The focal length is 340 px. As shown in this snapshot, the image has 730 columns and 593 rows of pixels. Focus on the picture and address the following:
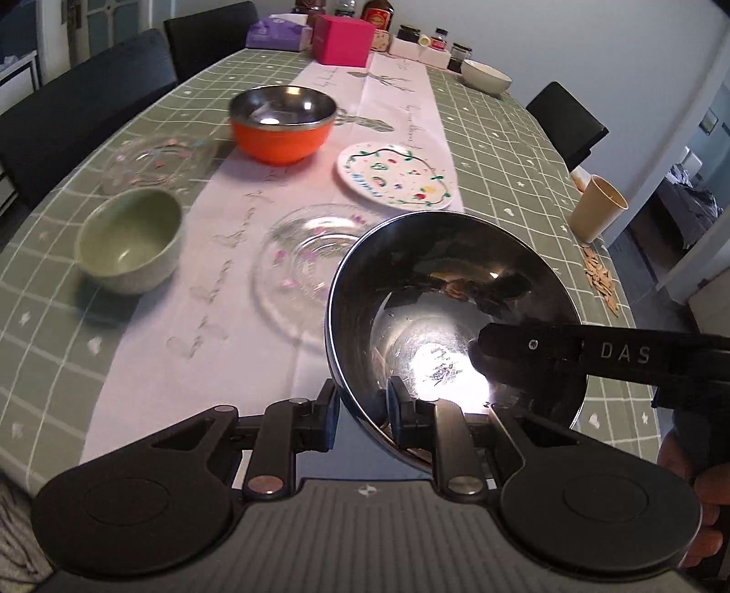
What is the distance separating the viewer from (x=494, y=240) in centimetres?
16.4

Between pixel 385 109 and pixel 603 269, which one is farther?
pixel 385 109

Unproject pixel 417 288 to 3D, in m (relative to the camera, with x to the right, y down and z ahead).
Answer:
(0.026, -0.008, 0.173)

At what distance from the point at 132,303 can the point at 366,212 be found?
0.785 ft

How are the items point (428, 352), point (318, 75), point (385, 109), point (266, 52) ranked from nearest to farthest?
point (428, 352)
point (385, 109)
point (318, 75)
point (266, 52)

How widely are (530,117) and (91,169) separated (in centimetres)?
98.2

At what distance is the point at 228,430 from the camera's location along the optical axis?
81mm

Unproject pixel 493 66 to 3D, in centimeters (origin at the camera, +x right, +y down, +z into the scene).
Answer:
(42.5, -79.8, 87.7)

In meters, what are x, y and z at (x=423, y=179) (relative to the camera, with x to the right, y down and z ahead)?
(0.070, -0.156, 0.399)

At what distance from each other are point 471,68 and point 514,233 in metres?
0.635

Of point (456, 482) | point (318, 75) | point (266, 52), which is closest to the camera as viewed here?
point (456, 482)

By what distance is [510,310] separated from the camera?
6.96 inches

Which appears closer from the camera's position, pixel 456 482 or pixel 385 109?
pixel 456 482

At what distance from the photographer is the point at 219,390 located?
0.692 ft

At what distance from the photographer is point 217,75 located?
51.5 centimetres

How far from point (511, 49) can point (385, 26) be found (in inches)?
16.73

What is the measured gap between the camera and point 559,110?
27.07 inches

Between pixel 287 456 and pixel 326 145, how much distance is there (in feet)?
1.367

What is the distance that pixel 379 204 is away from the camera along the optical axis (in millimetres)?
356

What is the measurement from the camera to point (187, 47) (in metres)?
0.499

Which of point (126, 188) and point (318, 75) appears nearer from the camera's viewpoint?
point (126, 188)

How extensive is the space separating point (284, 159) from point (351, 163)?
0.081 metres

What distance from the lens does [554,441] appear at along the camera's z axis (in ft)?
0.244
